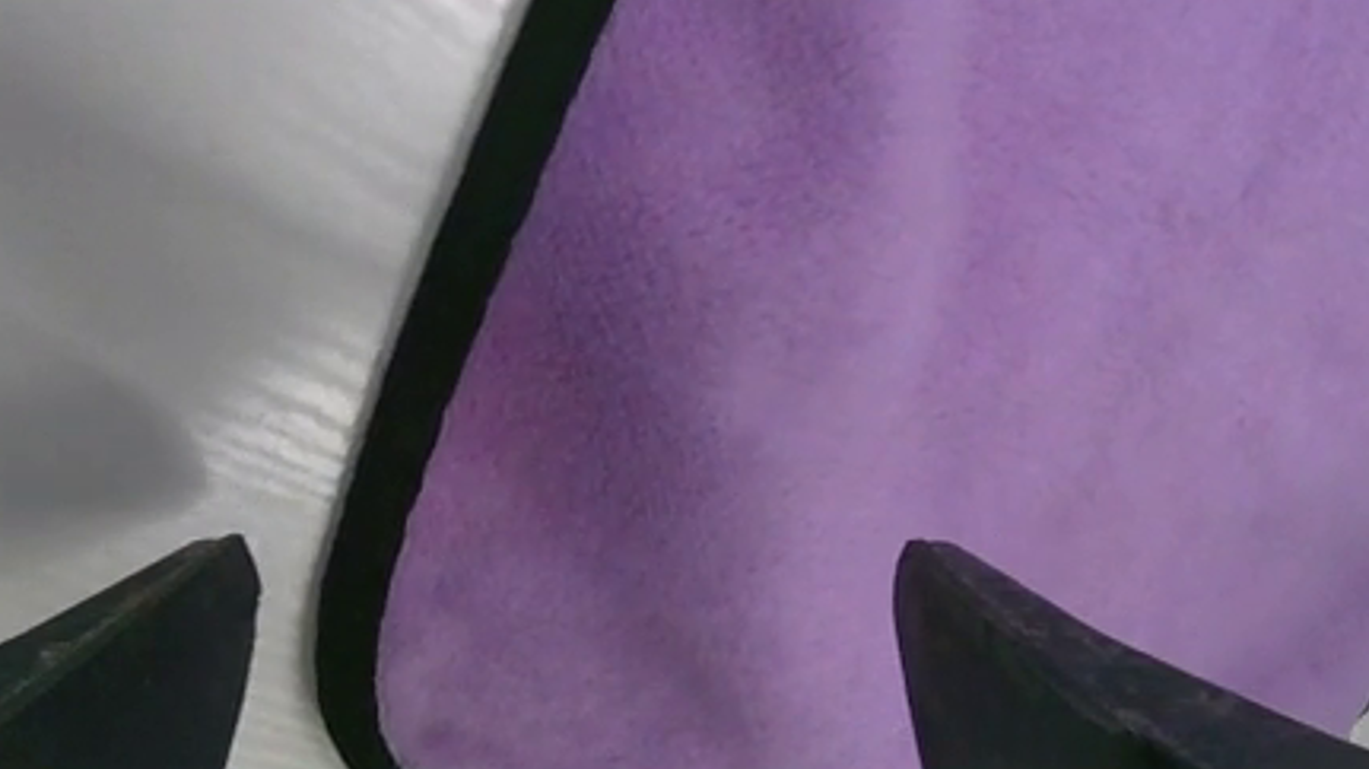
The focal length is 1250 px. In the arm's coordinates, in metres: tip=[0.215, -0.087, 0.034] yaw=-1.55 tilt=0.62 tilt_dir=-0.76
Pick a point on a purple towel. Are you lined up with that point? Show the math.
Purple towel: pixel (1091, 173)
Going straight down, the gripper lands at: (483, 457)
Error right in the image ≈ 0.110 m
Error up in the image ≈ 0.026 m
Image right, in the arm's axes = (cos(yaw), sin(yaw)) = (cos(-1.55), sin(-1.55)) = (0.021, -1.000)
Image up, in the arm's axes = (-sin(yaw), cos(yaw)) = (1.000, 0.021)
Move = error right * image right + error up * image up = 0.110 * (0.021, -1.000) + 0.026 * (1.000, 0.021) = (0.028, -0.109) m
Goal = tip + move = (0.215, -0.087) + (0.028, -0.109) = (0.243, -0.196) m
Length of the move = sqrt(0.028^2 + (-0.109)^2) = 0.113 m
Lined up (within 0.02 m)? 0.113 >= 0.02, so no
